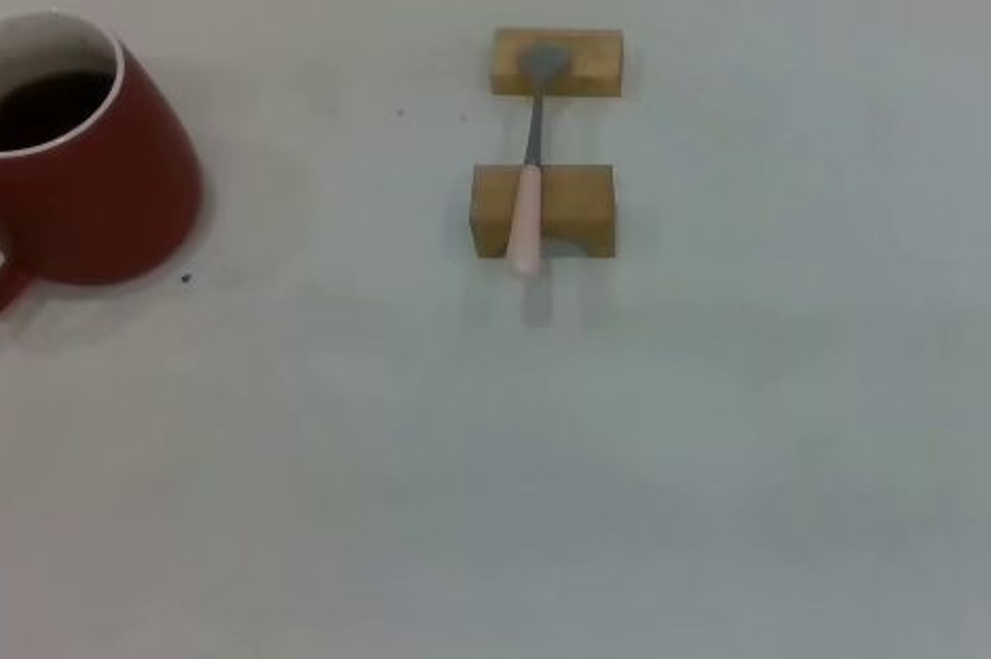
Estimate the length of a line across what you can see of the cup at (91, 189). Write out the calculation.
Physical span ≈ 10.7 cm
Edges: (91, 24), (91, 286)
Span in pixels = 286 - 24 = 262 px
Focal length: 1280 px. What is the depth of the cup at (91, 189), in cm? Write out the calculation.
Depth = focal length × physical span / span in pixels = 1280 × 10.7 / 262 = 52.3 cm
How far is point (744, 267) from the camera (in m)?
0.570
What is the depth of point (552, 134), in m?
0.605
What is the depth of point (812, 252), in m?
0.574
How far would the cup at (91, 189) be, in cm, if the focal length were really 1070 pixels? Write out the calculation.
Depth = focal length × physical span / span in pixels = 1070 × 10.7 / 262 = 43.7 cm
